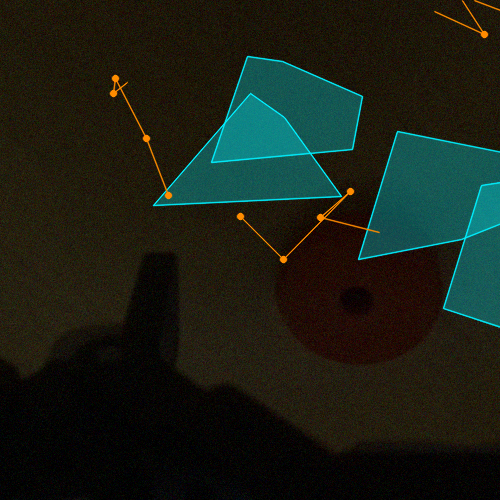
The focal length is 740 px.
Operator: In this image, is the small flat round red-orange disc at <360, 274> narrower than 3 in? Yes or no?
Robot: Yes
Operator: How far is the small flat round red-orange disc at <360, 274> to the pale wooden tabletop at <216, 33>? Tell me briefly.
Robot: roughly 2.4 in
